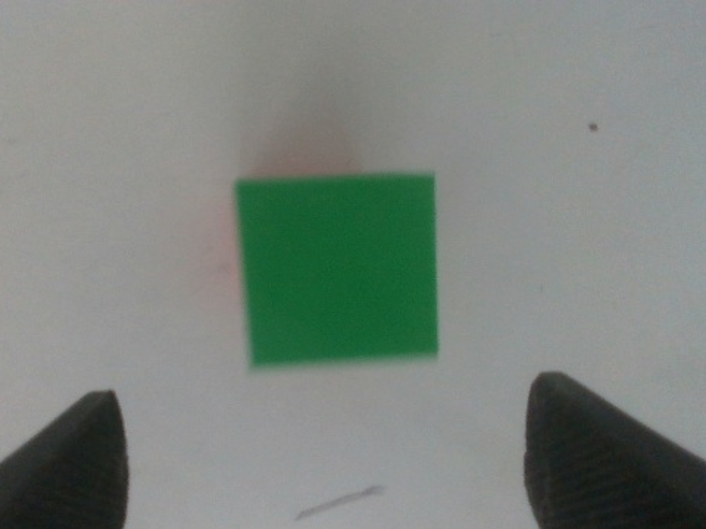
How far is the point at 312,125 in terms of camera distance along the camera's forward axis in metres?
0.248

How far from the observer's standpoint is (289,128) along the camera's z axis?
0.247m

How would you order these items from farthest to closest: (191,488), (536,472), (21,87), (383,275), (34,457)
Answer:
1. (191,488)
2. (21,87)
3. (383,275)
4. (536,472)
5. (34,457)

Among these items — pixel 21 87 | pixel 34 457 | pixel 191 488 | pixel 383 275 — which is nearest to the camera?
pixel 34 457

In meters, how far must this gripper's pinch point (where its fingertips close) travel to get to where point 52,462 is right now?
0.048

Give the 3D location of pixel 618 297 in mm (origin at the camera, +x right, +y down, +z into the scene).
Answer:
(106, 13, 275)

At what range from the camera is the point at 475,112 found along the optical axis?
0.258 meters

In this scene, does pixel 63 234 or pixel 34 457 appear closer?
pixel 34 457

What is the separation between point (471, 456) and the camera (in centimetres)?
27.1

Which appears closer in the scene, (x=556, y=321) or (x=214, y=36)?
(x=214, y=36)

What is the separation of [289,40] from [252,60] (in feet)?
0.051

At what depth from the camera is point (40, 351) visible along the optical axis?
0.240m

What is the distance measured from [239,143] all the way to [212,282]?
0.174 feet

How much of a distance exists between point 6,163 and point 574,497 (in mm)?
213

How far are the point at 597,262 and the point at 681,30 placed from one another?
0.095m

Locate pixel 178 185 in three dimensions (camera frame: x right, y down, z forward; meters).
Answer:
(-0.064, -0.029, 0.241)

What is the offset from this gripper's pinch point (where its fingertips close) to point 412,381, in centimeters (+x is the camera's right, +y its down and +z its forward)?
(2.7, 1.5, 14.6)

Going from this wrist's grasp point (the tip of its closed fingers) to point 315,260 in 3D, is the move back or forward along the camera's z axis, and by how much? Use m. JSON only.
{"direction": "forward", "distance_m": 0.040}

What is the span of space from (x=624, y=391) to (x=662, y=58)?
5.21 inches

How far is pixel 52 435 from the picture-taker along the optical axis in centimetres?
9.6

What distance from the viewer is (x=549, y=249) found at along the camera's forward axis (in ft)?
0.879

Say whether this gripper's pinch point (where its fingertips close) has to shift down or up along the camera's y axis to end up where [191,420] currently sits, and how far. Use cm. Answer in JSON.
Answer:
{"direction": "down", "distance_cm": 2.9}

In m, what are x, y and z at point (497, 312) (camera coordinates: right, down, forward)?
(0.057, 0.019, 0.267)

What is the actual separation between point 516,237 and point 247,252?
0.141 meters

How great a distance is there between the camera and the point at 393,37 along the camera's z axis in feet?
0.821

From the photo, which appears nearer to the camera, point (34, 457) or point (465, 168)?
point (34, 457)

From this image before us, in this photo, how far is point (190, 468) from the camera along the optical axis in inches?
9.96
